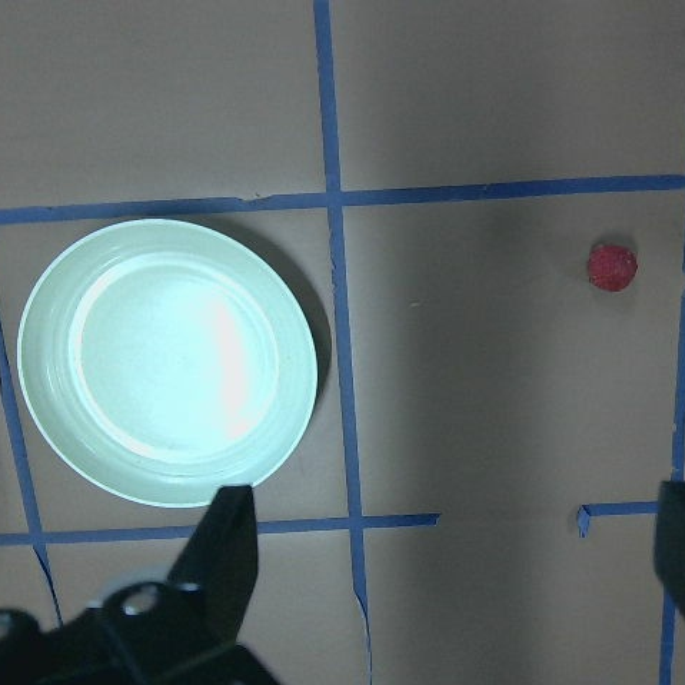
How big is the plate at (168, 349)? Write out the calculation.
Physical size ~ 20.0 cm
Edges: (59, 256), (273, 471)
Apparent size = sqrt((273 - 59)**2 + (471 - 256)**2) = 303 px
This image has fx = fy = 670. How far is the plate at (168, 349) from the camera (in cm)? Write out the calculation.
Depth = focal length * physical size / apparent size = 670 * 20.0 / 303 = 44.2 cm
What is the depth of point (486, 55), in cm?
42.3
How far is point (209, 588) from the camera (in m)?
0.11
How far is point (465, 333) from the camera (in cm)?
46.8
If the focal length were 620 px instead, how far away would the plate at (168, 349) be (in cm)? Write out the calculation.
Depth = focal length * physical size / apparent size = 620 * 20.0 / 303 = 40.9 cm
